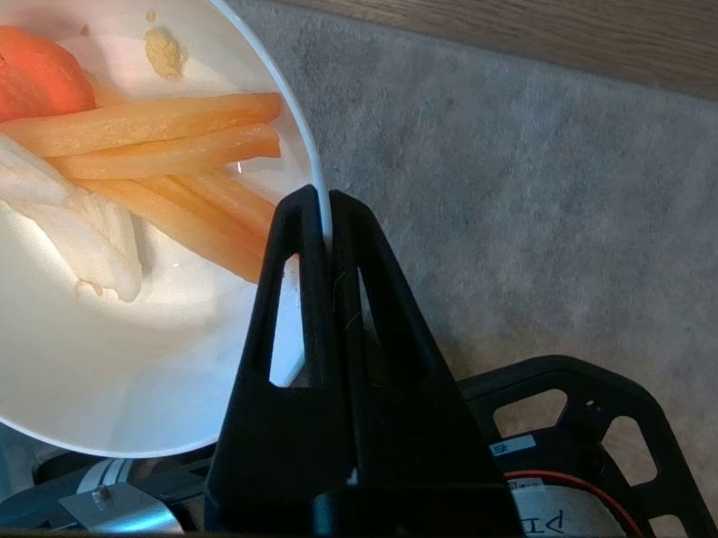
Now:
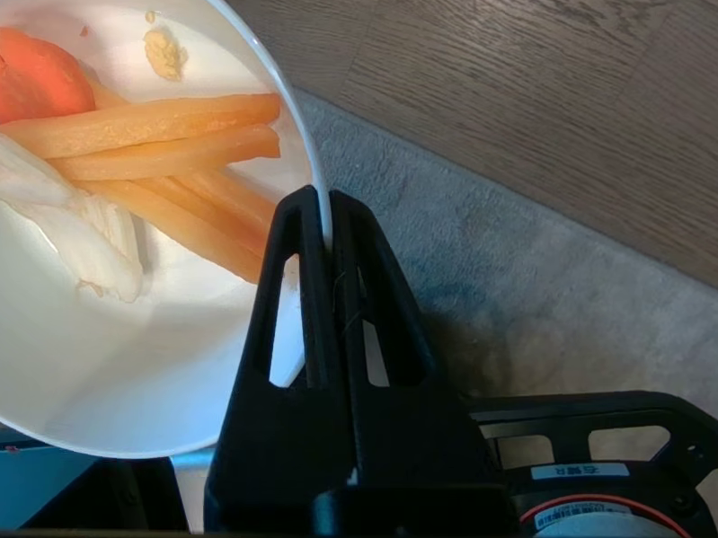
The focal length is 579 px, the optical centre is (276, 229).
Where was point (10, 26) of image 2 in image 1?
moved
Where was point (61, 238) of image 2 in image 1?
moved
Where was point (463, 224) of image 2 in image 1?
[306, 65]
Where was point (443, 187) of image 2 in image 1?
[276, 30]
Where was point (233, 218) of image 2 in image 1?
moved
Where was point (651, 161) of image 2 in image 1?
out of view
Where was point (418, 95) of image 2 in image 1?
out of view
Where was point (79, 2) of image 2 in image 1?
moved
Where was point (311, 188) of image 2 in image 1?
on the gripper
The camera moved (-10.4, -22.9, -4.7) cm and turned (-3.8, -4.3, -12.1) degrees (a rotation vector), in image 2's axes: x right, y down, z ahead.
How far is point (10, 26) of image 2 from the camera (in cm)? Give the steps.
Same point in image 1: it moved, so can't triangulate
Depth ≈ 14.0 cm
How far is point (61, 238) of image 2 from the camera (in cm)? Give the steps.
Same point in image 1: it moved, so can't triangulate
Depth ≈ 15.9 cm
